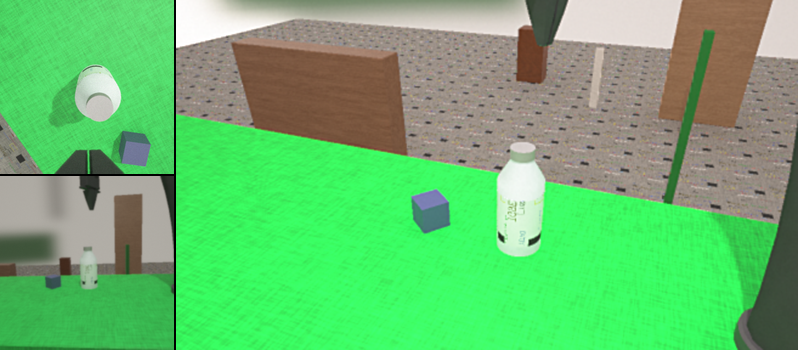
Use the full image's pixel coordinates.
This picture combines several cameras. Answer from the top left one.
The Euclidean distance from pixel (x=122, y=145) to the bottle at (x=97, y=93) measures 17 cm.
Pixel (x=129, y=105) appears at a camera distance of 40 cm.
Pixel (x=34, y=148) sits 42 cm from the camera.
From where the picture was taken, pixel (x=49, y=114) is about 40 cm away.
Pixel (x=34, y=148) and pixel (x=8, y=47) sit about 19 cm from each other.
